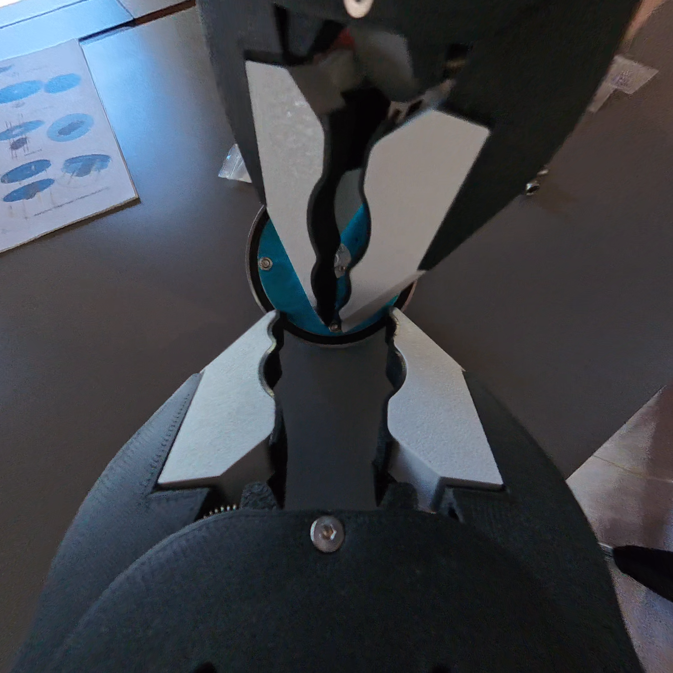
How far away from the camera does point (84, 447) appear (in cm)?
15.0

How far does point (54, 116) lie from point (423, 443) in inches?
16.43

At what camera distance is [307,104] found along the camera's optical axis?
0.238 feet

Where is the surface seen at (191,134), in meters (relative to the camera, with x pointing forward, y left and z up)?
(0.248, 0.128, 0.178)

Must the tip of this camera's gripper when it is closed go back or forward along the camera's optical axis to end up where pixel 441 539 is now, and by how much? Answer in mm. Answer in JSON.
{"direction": "back", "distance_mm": 104}

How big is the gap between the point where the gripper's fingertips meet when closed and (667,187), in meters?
0.26

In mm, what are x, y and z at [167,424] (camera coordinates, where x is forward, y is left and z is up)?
(75, 45, -23)

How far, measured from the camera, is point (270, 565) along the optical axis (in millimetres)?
46

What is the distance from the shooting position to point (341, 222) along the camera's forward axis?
0.436 feet

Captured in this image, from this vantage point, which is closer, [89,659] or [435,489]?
[89,659]

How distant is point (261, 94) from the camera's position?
77 millimetres

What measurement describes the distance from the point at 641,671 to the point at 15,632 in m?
0.21

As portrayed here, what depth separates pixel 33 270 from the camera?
0.20m

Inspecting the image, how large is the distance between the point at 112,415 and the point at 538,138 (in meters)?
0.21

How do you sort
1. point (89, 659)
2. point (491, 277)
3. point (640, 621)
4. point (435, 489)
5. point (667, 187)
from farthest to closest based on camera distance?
point (667, 187), point (491, 277), point (640, 621), point (435, 489), point (89, 659)

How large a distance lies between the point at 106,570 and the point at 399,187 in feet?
0.34

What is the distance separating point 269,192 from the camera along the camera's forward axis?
9.8cm

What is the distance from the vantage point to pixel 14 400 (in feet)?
0.53

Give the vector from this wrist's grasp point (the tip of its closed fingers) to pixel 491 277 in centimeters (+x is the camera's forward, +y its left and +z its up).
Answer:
(2.7, -10.0, 2.3)

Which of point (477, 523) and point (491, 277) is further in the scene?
point (491, 277)

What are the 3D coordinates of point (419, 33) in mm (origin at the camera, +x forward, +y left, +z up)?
(53, -15, 56)

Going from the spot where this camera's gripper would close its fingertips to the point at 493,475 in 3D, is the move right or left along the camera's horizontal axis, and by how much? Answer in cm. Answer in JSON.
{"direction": "right", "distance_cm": 3.6}

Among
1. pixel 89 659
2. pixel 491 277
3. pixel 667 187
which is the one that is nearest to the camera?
pixel 89 659

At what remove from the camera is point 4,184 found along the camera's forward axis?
0.760 feet

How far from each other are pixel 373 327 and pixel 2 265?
0.867ft

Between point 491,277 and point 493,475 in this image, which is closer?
point 493,475

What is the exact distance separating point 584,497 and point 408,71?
19.0cm
